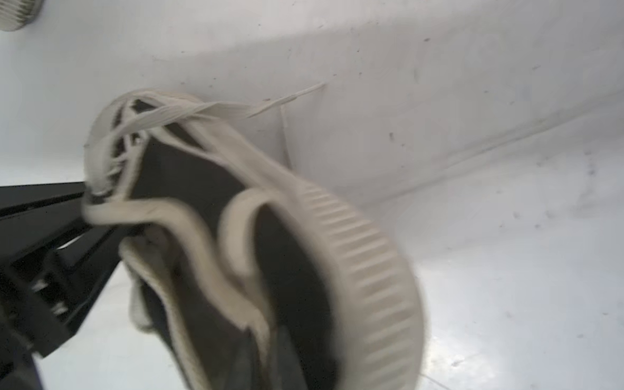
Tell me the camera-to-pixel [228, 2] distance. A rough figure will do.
~218 millimetres
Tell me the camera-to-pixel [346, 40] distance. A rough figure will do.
~197 millimetres
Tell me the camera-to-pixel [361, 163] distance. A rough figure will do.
~205 millimetres
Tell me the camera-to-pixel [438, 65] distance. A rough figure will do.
~185 millimetres
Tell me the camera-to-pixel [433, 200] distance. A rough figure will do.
~196 millimetres
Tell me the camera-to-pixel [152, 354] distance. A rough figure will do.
~280 millimetres
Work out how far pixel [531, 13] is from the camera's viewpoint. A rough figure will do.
~170 millimetres
